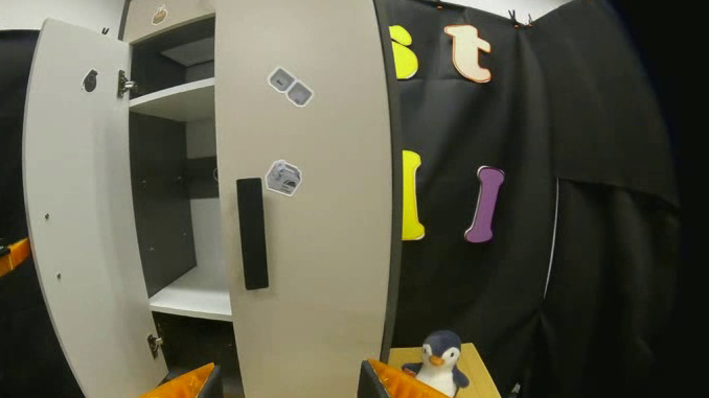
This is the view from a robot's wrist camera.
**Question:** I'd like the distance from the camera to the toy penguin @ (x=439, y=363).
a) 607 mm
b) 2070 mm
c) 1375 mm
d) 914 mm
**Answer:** a

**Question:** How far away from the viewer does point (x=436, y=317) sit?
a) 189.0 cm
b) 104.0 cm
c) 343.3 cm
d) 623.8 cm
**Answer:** b

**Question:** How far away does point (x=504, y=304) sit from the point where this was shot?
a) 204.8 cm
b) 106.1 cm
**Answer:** b

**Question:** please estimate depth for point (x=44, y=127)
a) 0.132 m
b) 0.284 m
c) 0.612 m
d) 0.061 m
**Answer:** b

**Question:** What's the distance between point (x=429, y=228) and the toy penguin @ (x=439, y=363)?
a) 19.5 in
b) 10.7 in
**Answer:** a

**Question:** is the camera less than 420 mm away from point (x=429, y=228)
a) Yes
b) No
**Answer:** b

